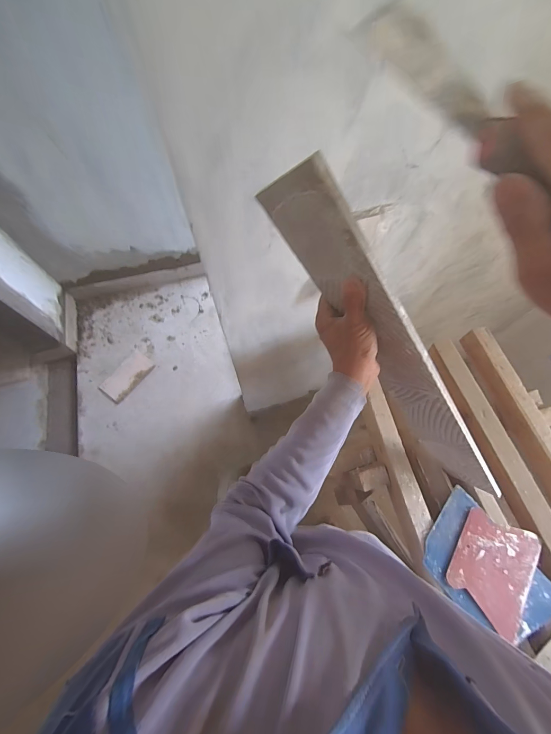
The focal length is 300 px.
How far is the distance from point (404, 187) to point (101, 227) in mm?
1440

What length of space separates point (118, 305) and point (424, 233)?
1.588 metres

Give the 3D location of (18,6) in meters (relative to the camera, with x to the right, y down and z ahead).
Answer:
(-0.704, -0.986, 0.818)

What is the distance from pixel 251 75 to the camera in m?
0.289

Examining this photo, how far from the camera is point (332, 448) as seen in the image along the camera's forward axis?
360mm

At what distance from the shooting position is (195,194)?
1.229 ft

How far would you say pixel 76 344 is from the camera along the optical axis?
61.06 inches

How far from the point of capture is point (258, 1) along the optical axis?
9.70 inches

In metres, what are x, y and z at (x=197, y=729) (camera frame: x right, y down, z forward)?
(-0.036, 0.168, 0.138)

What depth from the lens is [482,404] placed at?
1.982ft

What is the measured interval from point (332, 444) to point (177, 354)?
1.320m

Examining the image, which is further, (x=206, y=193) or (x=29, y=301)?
(x=29, y=301)

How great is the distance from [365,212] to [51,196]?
4.370ft

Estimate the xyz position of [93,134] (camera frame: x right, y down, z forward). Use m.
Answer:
(-0.684, -0.874, 1.124)

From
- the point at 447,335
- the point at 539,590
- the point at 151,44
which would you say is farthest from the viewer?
the point at 447,335

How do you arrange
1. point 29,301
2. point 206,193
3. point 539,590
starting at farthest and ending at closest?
point 29,301, point 539,590, point 206,193

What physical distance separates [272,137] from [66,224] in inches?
53.83

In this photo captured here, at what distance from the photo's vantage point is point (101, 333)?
5.122 feet

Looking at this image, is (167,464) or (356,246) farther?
(167,464)

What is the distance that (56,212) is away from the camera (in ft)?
4.087

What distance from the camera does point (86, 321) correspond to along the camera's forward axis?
1.589 m

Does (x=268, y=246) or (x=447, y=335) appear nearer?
(x=268, y=246)

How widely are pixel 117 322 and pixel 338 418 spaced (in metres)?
1.577
